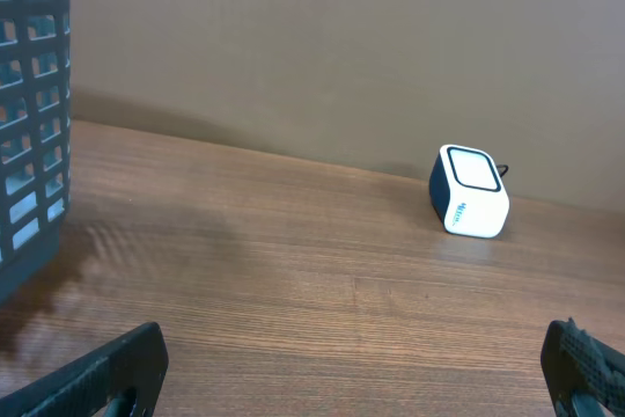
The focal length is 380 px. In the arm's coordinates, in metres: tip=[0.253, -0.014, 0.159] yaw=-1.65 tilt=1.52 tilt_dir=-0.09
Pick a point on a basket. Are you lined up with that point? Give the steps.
Basket: pixel (27, 23)
Where the gripper would land, going straight down: below the picture
Gap right in the picture ~ -0.202 m
Gap up in the picture ~ 0.177 m
Picture right, in the arm's axes = (cos(yaw), sin(yaw)) = (cos(-1.65), sin(-1.65)) = (-0.079, -0.997)
Picture up, in the arm's axes = (-sin(yaw), cos(yaw)) = (0.997, -0.079)
Move = gap right * picture right + gap up * picture up = -0.202 * (-0.079, -0.997) + 0.177 * (0.997, -0.079) = (0.192, 0.187) m
New position = tip + move = (0.253, -0.014) + (0.192, 0.187) = (0.445, 0.173) m
Distance to move = sqrt(0.192**2 + 0.187**2) = 0.268 m
Lined up (within 0.02 m)? 0.268 >= 0.02, so no
